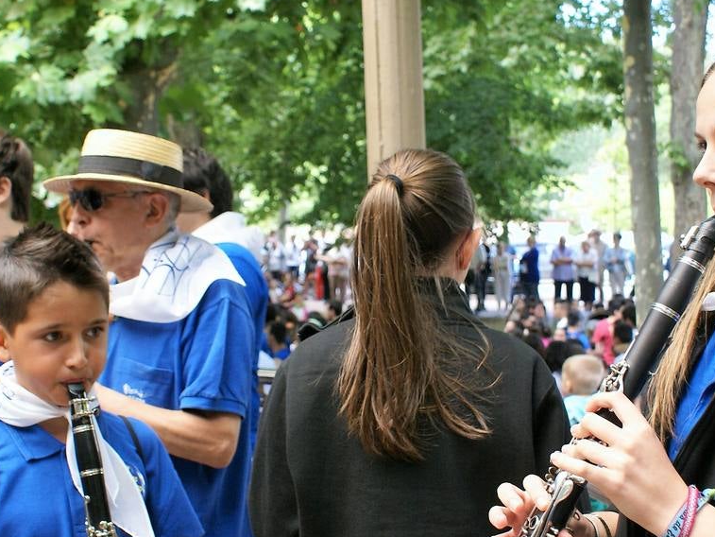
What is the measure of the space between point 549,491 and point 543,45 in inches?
558

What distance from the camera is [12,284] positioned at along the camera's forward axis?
2510 millimetres

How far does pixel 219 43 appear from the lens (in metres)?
6.85

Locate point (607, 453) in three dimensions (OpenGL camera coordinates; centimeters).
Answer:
(36, -26, -159)

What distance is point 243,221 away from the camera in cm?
476

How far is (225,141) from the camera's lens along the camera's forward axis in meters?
21.6

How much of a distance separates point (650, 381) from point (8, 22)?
5891mm

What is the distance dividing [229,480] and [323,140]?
48.2 ft

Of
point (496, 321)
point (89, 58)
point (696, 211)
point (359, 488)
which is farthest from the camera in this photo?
point (496, 321)

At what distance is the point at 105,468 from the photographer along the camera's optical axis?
2.34 meters

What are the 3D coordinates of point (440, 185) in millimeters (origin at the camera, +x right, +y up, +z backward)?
(182, 181, -2457)

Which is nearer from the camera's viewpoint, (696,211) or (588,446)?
(588,446)

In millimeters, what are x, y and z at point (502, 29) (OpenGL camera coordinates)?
(2008, 3288, -15543)

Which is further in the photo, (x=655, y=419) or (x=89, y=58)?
(x=89, y=58)

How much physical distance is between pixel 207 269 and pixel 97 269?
2.21 ft

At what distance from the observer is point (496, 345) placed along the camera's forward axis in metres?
2.46

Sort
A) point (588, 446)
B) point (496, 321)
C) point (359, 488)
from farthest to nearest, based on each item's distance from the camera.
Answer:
1. point (496, 321)
2. point (359, 488)
3. point (588, 446)

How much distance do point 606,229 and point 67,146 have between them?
190 feet

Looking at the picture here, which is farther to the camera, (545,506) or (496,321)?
(496,321)

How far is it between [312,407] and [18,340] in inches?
26.3

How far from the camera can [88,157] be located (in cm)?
332

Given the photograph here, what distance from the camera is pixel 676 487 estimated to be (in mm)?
1544

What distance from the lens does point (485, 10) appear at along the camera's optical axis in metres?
8.51
